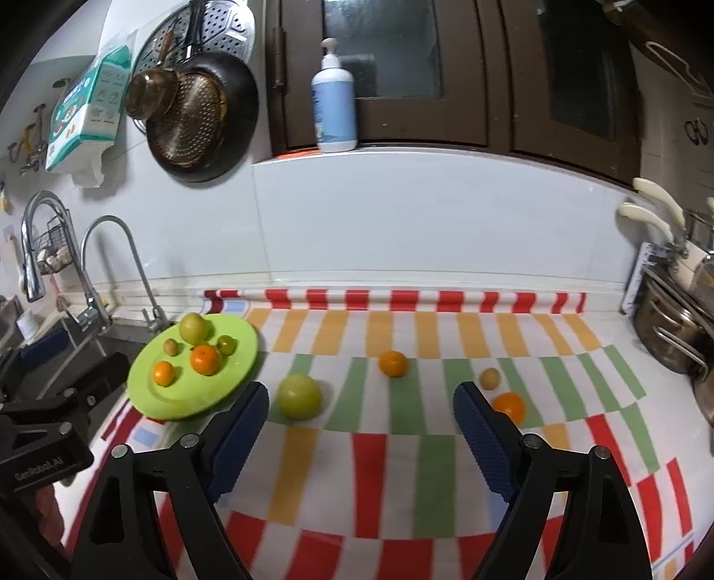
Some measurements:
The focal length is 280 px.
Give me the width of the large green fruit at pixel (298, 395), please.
4.9 centimeters.

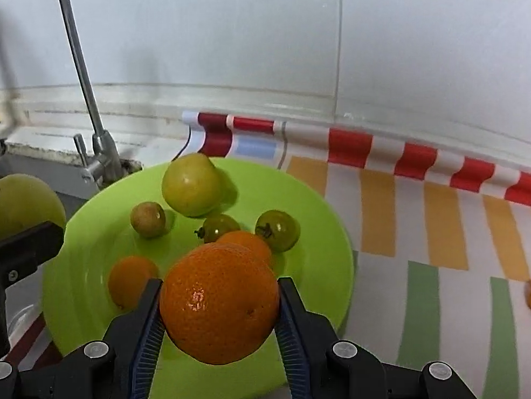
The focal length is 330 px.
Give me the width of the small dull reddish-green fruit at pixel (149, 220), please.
2.7 centimeters.

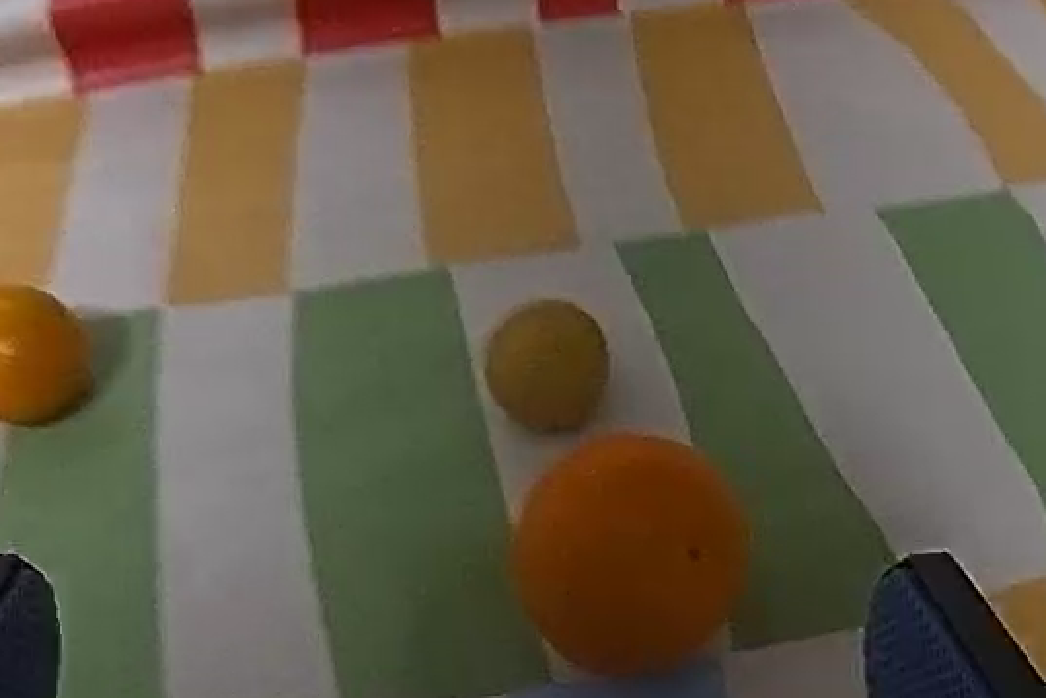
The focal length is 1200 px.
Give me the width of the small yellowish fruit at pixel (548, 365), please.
2.6 centimeters.

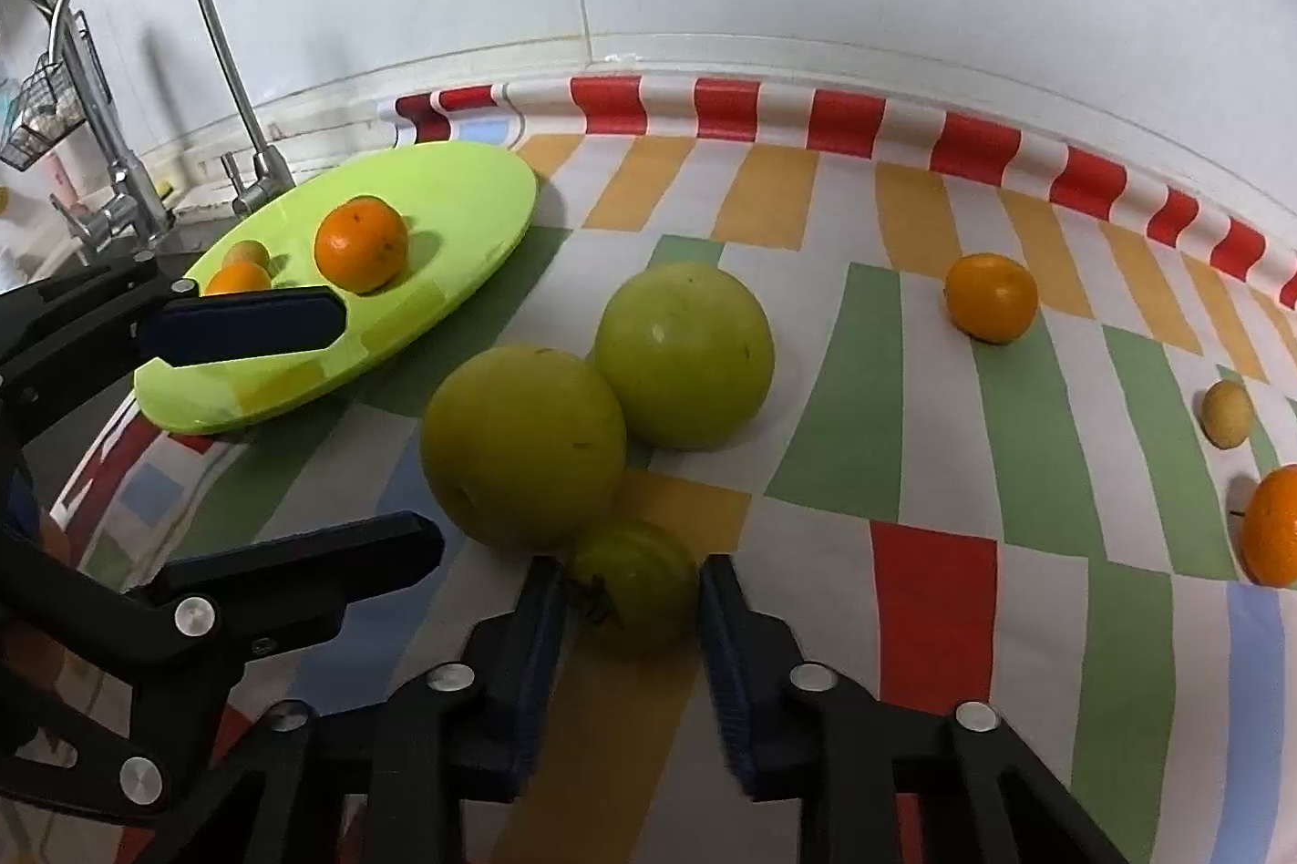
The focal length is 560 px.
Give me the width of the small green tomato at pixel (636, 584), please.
2.6 centimeters.

